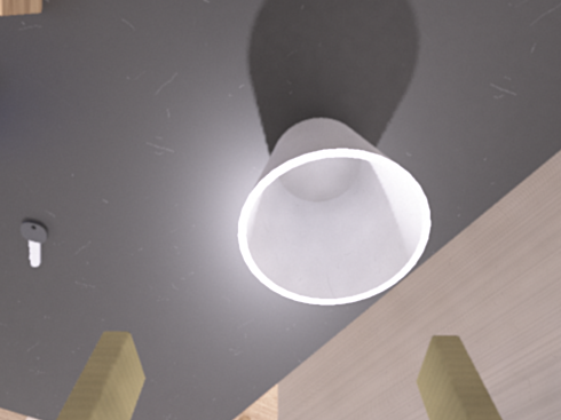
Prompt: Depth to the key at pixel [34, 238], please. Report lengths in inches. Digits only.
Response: 10.7

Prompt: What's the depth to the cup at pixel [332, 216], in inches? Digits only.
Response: 9.4

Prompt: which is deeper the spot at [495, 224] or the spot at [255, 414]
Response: spot at [255, 414]

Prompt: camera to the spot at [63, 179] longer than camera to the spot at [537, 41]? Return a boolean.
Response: true

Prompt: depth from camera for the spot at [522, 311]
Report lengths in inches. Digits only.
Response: 14.6

